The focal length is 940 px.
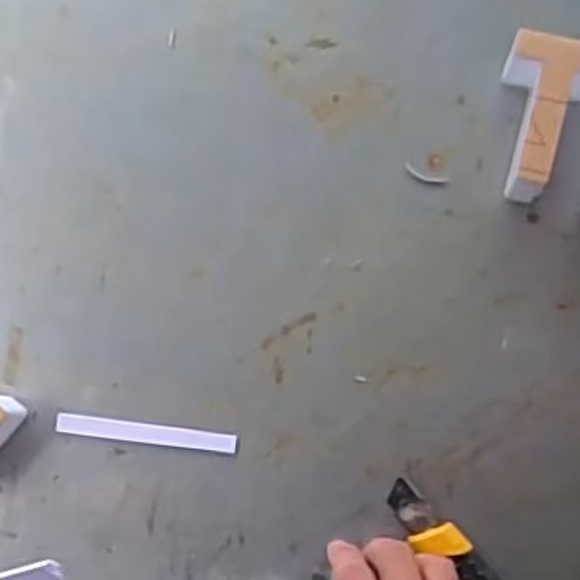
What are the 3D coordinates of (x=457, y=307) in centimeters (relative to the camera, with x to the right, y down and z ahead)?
(10.1, 1.2, 57.0)

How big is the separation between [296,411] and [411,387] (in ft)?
0.233

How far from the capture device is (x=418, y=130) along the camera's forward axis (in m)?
0.594

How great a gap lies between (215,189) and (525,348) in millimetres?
211

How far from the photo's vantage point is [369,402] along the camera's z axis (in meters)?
0.566

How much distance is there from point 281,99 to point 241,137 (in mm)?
34

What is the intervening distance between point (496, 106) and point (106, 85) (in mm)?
240

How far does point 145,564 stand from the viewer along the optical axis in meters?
0.556

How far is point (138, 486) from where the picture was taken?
0.562m

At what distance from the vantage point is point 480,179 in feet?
1.925

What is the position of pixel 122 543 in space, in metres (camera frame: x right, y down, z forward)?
(-0.101, 0.154, 0.558)

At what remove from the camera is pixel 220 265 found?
582 mm

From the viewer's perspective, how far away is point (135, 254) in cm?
58.5

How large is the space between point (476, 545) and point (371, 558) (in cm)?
7.5

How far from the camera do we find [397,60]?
23.63 inches

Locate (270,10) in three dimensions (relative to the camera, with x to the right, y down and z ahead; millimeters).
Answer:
(-12, -169, 607)

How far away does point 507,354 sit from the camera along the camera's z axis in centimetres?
56.5

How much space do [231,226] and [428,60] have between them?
0.516ft
